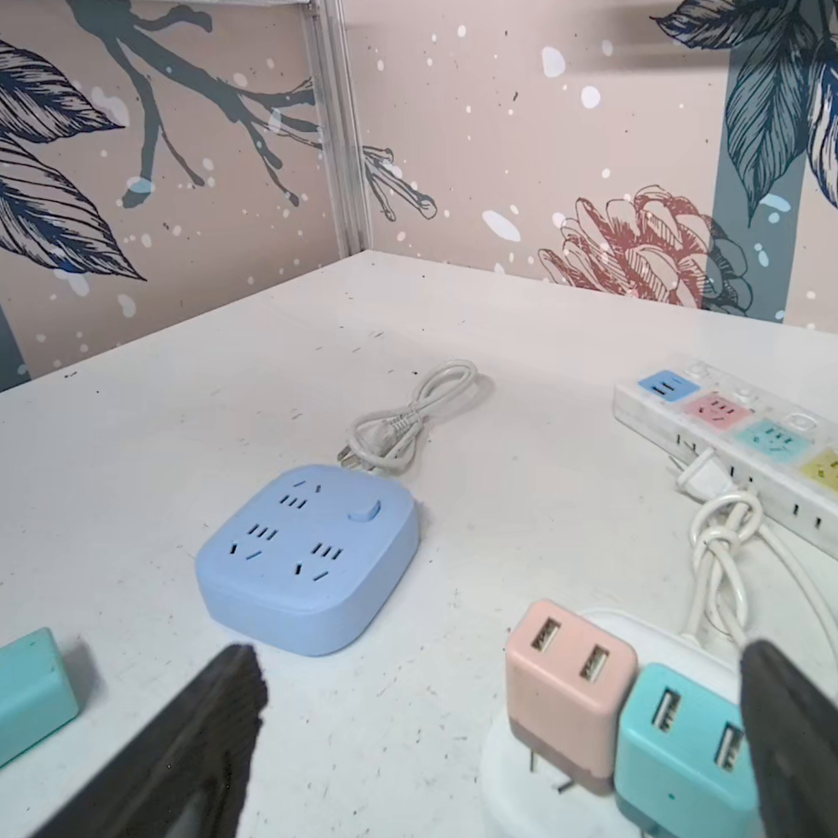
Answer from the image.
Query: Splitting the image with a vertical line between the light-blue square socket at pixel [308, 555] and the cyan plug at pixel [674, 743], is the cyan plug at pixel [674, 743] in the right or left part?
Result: Right
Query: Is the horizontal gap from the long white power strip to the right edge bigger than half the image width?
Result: No
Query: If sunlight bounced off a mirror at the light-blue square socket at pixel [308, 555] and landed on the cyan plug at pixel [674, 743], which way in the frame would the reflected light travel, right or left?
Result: Right
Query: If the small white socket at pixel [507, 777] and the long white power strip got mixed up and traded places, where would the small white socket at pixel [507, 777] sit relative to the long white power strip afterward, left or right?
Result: Right
